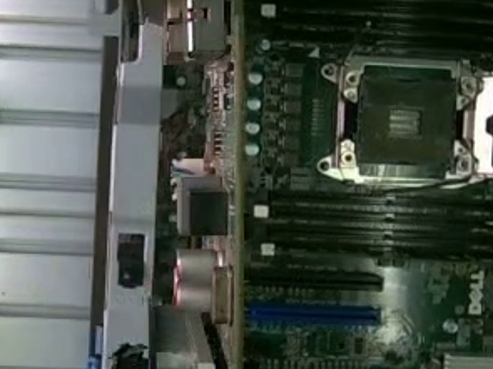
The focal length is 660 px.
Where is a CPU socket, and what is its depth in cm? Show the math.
Position in the image: (403, 112)
Edges: (336, 119), (471, 124)
Span in the image = sqrt((471 - 336)^2 + (124 - 119)^2) = 135 px
Real span: about 8.0 cm
Distance from the camera = focal length * real span / span in the image = 660 * 8.0 / 135 = 39.1 cm
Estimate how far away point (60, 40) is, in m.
0.403
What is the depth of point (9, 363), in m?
0.407
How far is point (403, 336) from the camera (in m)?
0.391
